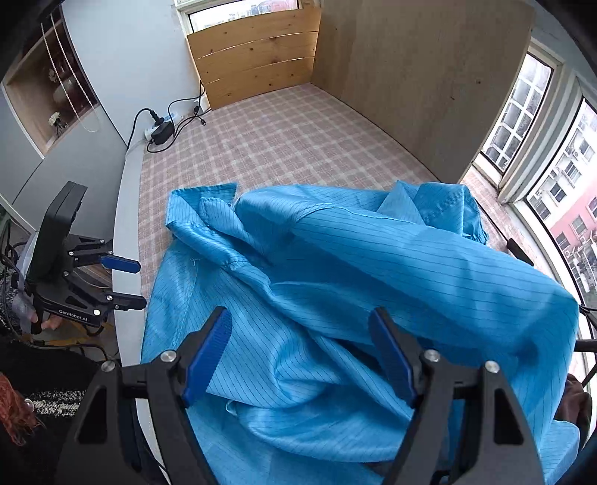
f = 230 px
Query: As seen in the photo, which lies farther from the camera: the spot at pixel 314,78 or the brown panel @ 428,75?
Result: The spot at pixel 314,78
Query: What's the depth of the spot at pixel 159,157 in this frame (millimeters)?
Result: Approx. 427 millimeters
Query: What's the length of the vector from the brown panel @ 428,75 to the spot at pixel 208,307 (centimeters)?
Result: Approx. 45.5 centimeters
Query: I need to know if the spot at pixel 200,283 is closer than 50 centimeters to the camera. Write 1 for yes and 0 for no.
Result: 1
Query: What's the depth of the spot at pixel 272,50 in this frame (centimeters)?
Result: Approx. 44.9 centimeters
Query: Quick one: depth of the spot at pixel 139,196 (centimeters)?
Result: Approx. 36.9 centimeters
